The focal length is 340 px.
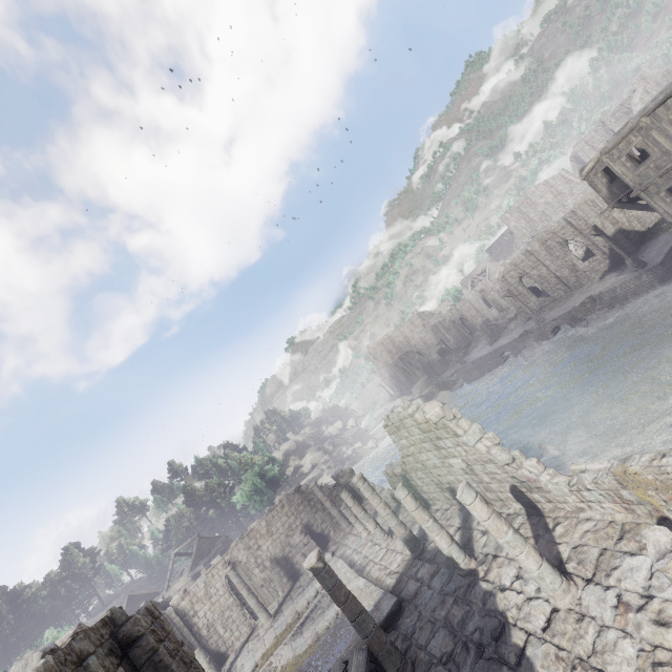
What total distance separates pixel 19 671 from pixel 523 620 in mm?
9830

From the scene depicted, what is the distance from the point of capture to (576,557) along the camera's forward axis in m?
8.50

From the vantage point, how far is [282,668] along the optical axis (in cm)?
1530

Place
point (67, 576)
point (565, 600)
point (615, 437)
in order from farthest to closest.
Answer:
point (67, 576)
point (615, 437)
point (565, 600)

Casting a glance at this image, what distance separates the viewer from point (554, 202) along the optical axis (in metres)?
50.3

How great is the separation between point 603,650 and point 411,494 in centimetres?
560

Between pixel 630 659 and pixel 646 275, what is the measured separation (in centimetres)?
2776

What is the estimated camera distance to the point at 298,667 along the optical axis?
47.6ft

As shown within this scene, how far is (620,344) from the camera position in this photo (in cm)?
2323

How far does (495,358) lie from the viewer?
41.7 metres

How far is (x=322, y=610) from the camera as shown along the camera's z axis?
17125 millimetres

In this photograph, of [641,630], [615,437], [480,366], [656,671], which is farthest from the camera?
[480,366]

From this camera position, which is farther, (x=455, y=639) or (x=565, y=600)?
(x=455, y=639)

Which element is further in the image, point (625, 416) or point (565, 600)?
point (625, 416)

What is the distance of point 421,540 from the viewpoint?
14.8m

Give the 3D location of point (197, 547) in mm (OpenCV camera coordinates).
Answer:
(-18441, 28257, 44875)

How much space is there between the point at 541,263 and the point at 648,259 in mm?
10527

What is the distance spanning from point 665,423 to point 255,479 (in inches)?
2237

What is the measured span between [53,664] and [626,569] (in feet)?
34.2

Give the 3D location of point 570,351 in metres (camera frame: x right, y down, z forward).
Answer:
(19.94, 1.29, 28.55)

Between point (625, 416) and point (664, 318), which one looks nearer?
point (625, 416)

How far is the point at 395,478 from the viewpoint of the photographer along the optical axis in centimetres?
1812

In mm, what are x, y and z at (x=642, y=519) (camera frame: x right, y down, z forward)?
(7295, 4367, 8008)
